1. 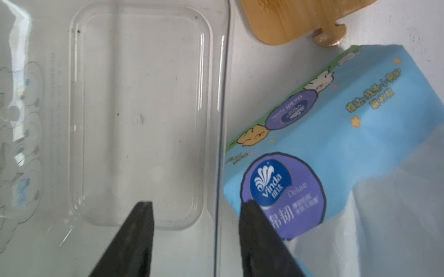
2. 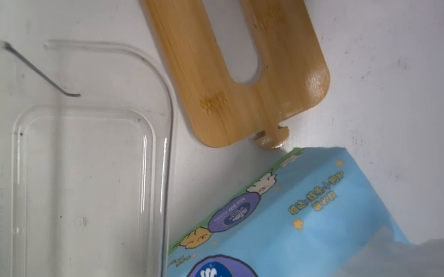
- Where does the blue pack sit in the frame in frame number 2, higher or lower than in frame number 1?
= lower
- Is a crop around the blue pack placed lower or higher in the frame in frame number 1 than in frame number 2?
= higher
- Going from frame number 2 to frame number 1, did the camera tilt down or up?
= down
